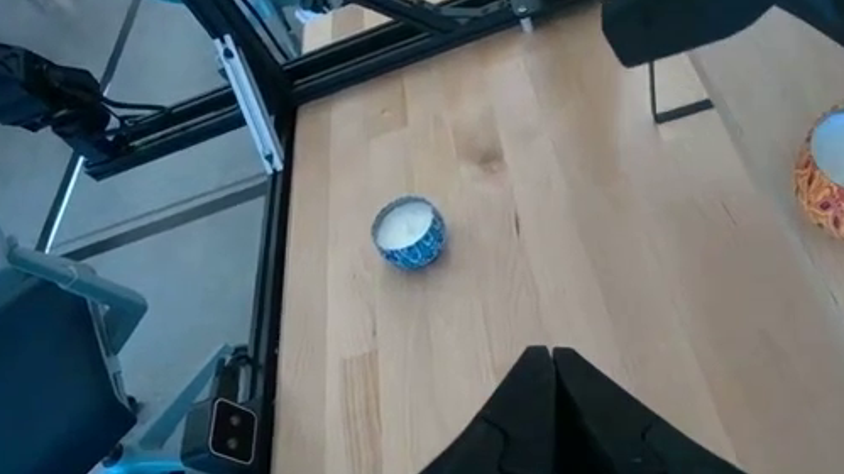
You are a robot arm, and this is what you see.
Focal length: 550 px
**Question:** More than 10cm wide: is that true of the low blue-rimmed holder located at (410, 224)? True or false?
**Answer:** false

